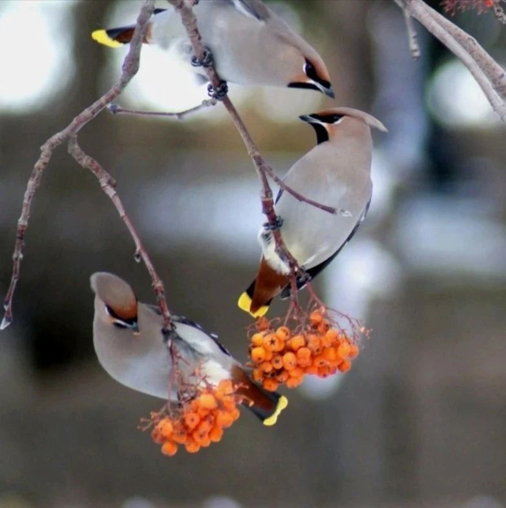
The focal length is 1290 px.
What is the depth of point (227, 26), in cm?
103.7
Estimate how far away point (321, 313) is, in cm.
94.8
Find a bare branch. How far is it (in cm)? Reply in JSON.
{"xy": [124, 217], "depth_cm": 90.8}
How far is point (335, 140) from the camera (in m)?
1.024
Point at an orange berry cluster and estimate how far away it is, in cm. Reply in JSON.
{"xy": [298, 351], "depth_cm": 91.0}
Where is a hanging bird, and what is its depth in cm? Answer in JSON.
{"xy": [324, 187], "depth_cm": 103.3}
